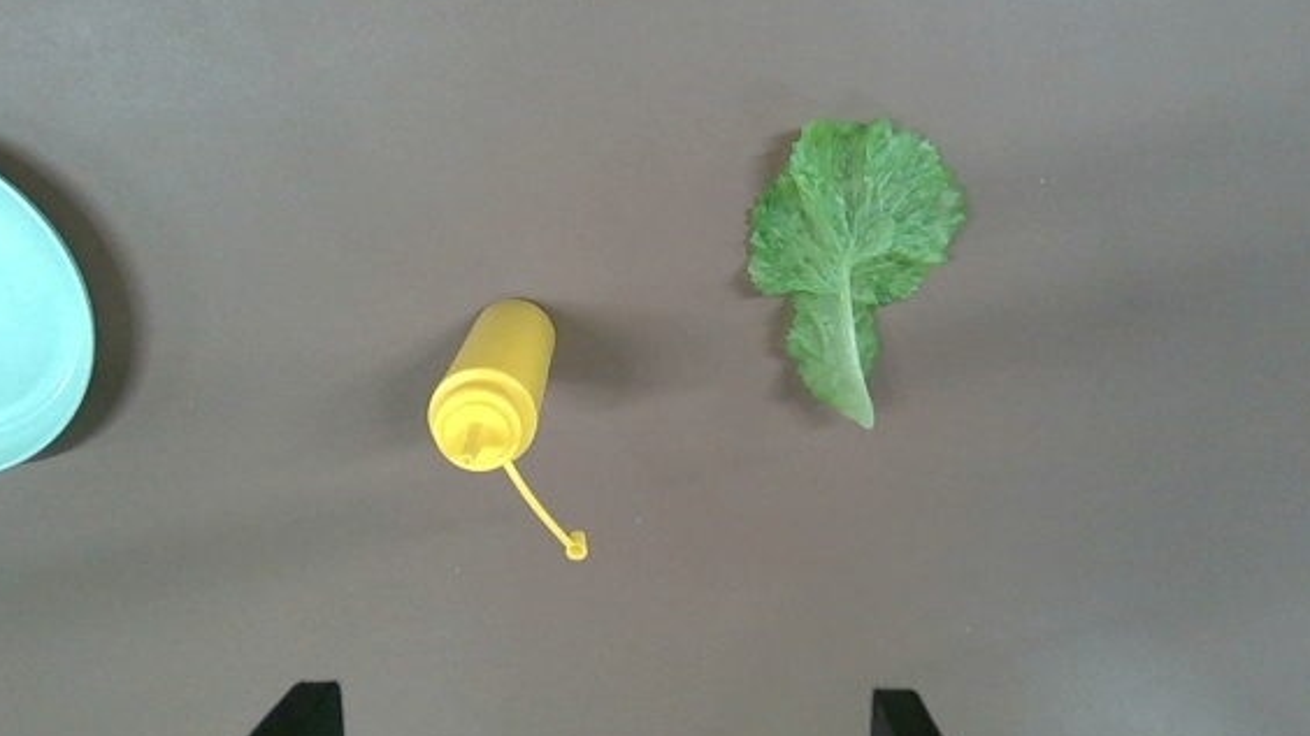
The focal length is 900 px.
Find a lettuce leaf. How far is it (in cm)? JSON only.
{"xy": [862, 214], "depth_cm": 49.6}
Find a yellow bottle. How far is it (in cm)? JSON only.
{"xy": [486, 402], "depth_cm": 38.5}
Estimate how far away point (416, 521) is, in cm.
56.5
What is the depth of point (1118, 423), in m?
0.572
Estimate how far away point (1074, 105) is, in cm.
50.2
